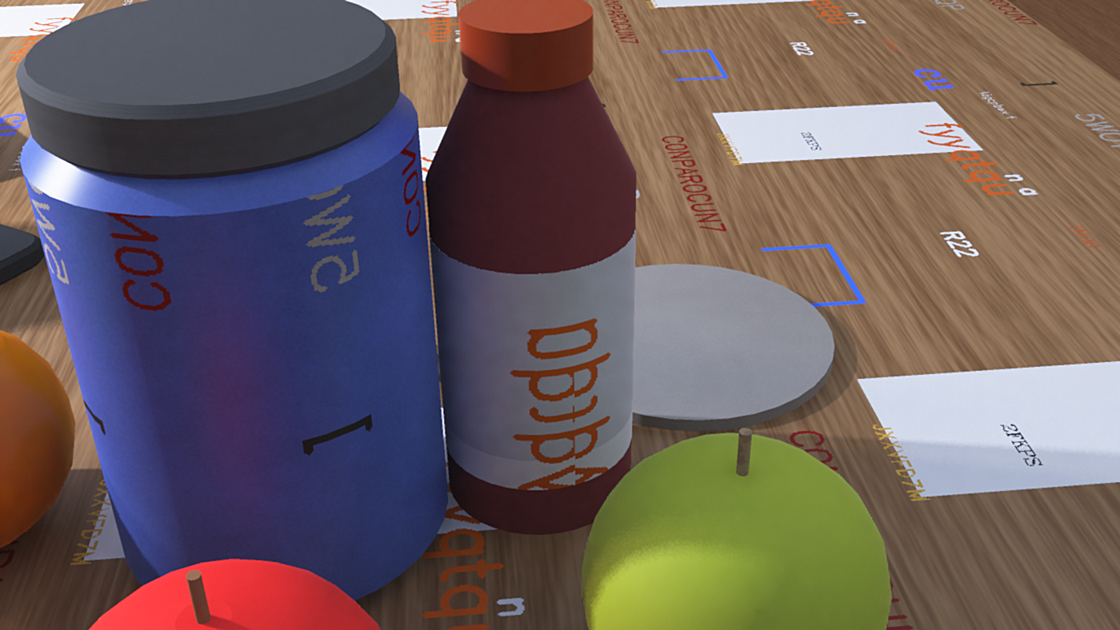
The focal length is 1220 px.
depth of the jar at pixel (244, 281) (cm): 24
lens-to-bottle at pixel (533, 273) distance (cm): 28
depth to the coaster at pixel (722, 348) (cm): 39
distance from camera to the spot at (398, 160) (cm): 25
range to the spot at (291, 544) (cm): 27
